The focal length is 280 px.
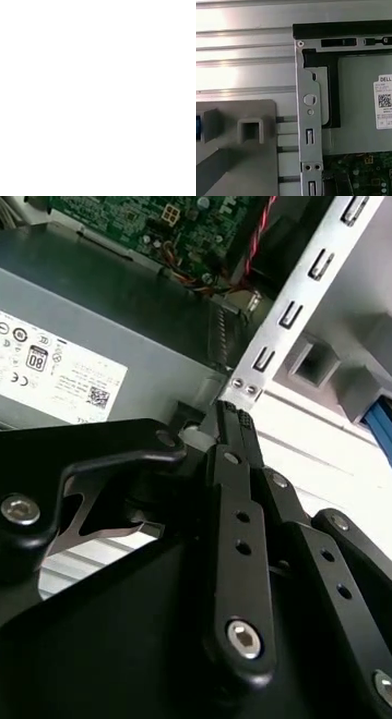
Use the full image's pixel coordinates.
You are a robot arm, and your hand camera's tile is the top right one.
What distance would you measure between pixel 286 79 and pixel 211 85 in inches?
3.98

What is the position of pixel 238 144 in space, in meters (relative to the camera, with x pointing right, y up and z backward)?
(-0.071, -0.060, -0.385)

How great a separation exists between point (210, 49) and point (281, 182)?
0.201m

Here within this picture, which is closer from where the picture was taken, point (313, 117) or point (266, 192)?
point (313, 117)

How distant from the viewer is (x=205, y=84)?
39.0 cm

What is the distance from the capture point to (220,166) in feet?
1.172

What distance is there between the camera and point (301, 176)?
21.2cm

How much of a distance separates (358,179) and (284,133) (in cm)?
11.1

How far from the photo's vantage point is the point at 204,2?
0.384 m

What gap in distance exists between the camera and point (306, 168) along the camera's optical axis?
0.211 meters

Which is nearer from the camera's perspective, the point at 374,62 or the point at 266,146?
the point at 374,62

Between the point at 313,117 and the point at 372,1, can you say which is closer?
the point at 313,117

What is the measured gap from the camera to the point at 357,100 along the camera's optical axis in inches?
8.67

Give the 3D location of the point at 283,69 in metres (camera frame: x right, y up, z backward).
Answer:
(-0.014, 0.038, -0.382)

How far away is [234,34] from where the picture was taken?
38.3 cm

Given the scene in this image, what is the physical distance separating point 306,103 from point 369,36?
6.9 centimetres

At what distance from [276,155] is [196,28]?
0.200m

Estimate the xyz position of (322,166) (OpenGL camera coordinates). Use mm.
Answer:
(21, -50, -210)

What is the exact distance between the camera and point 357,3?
14.56 inches

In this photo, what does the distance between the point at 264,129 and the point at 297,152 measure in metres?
0.065

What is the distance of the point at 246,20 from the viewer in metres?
0.381
